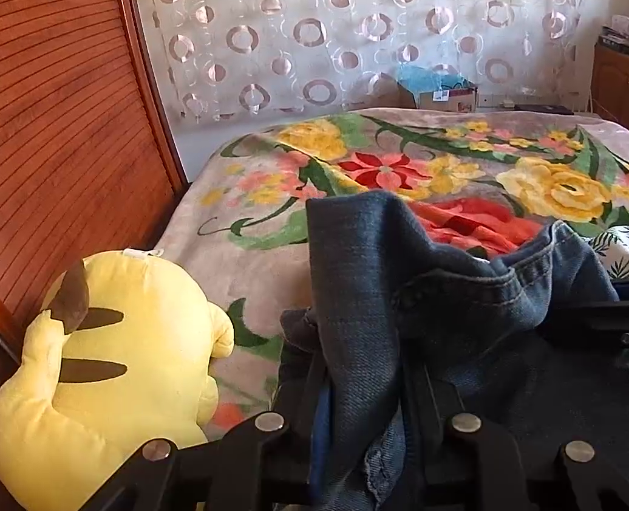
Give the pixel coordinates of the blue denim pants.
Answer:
(475,338)

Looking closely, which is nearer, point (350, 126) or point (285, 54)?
point (350, 126)

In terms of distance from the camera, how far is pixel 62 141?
1.731ft

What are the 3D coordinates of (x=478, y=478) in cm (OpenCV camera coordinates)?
(2.9, 4.3, 5.7)

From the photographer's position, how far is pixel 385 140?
3.281ft

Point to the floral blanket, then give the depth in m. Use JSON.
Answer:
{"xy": [257, 241], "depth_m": 0.667}

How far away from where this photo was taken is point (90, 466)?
0.236m

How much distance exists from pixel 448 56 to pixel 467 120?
73.2 cm

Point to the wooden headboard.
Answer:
(14, 95)

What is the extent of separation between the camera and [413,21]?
1486 millimetres

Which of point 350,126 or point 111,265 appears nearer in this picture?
point 111,265

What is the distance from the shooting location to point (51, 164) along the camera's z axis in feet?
1.647

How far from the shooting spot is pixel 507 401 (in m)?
0.127

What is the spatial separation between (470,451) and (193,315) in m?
0.395

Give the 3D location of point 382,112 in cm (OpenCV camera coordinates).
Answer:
(21.0, -46.3, 113.7)

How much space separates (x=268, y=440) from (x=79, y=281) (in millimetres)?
375

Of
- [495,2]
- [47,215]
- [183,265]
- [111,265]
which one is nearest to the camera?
[111,265]

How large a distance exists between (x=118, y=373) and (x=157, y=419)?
6.0 centimetres

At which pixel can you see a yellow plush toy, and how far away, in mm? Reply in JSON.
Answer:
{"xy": [111, 369], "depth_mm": 330}

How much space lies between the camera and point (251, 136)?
107.1 cm

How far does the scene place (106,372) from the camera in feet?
1.070
